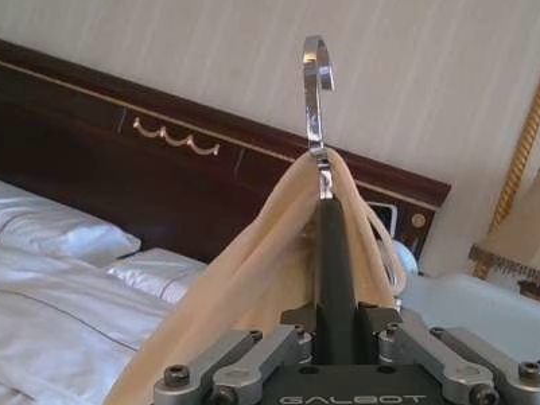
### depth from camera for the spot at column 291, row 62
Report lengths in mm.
1924 millimetres

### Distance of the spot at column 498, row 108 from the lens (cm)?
174.3 centimetres

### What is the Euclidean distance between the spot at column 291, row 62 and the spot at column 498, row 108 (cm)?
74.4 centimetres

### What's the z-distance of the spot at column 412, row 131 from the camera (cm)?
181.0 centimetres

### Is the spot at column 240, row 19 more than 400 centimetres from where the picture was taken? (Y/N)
N

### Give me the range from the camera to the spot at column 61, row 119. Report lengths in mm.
2088 millimetres

